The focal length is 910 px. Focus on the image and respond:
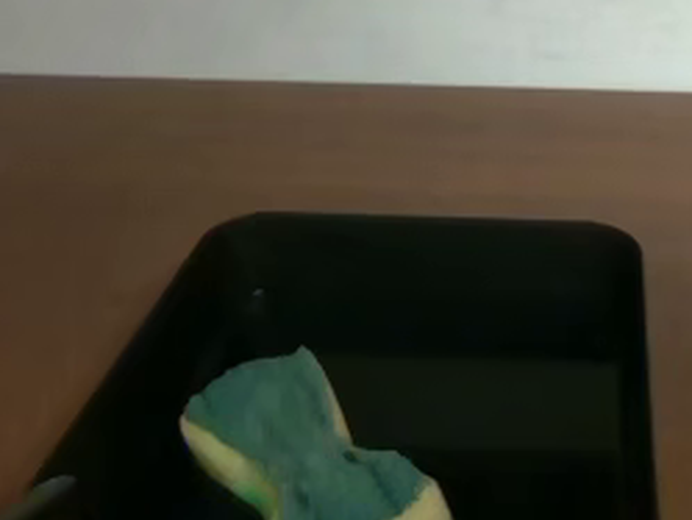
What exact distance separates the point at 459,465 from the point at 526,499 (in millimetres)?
29

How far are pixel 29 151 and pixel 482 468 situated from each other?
15.28 inches

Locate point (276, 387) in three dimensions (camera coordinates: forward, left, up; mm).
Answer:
(328, 22, -44)

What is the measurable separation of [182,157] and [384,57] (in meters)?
0.158

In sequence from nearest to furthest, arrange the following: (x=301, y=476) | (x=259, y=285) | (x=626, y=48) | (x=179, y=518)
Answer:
(x=301, y=476) → (x=179, y=518) → (x=259, y=285) → (x=626, y=48)

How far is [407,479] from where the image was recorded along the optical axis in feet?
0.939

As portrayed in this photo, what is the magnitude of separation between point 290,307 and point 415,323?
58 millimetres

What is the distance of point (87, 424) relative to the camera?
1.040ft

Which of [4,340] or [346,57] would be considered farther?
[346,57]

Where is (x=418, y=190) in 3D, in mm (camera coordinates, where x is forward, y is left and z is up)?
(508, -42, 39)

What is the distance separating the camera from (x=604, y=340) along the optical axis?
1.234 ft

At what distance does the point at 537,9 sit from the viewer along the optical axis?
1.911ft

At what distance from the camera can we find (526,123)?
0.566 m

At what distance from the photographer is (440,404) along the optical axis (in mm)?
361

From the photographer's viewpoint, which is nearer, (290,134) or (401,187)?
(401,187)

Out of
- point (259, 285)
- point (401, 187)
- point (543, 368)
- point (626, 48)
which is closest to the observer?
point (543, 368)

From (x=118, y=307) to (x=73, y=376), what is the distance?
48mm

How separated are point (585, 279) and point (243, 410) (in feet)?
0.503

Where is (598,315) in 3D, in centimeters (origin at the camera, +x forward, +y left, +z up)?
(38.1, -10.9, -2.5)

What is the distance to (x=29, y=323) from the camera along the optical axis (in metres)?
0.444

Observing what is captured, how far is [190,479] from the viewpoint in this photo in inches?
13.58

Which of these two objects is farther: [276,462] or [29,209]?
[29,209]

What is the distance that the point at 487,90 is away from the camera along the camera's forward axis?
2.016 ft
